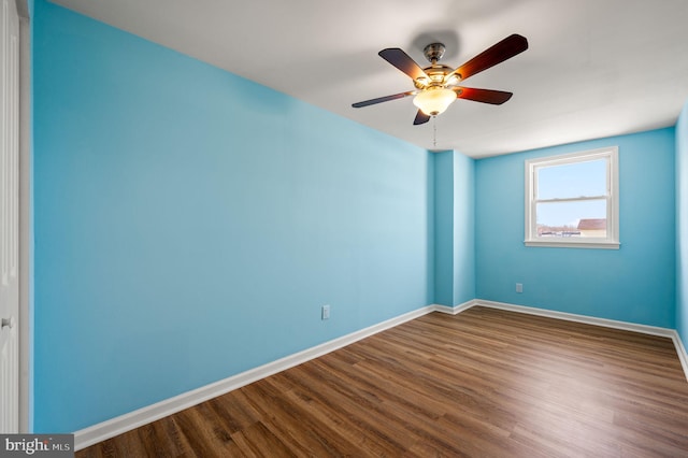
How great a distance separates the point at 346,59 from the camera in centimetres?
208

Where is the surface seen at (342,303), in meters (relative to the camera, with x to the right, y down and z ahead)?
(-0.02, 0.78, 3.14)

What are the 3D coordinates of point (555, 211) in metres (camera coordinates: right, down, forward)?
(2.97, -0.25, 4.23)

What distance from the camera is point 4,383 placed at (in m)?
1.05

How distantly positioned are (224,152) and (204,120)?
242 millimetres

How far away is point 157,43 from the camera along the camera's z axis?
1.95 meters

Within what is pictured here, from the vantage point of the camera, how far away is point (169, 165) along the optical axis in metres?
1.98

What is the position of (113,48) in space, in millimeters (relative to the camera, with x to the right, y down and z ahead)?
(-1377, -1075, 1795)

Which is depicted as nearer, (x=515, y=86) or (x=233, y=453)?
(x=233, y=453)

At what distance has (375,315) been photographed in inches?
140

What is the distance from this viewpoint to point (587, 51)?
196 cm

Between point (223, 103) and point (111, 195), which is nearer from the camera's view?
point (111, 195)

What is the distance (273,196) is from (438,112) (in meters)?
1.43

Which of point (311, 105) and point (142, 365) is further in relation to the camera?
point (311, 105)

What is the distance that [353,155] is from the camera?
3258 mm

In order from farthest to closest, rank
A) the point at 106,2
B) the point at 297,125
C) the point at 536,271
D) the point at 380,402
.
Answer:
1. the point at 536,271
2. the point at 297,125
3. the point at 380,402
4. the point at 106,2

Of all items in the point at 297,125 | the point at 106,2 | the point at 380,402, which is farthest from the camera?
the point at 297,125

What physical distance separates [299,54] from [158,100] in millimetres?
974

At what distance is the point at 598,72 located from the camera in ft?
7.28

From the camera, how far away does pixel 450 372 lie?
8.43ft

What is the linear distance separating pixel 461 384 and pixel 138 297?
2.40m

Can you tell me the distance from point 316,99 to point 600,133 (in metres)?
3.43

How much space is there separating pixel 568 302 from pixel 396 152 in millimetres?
3083
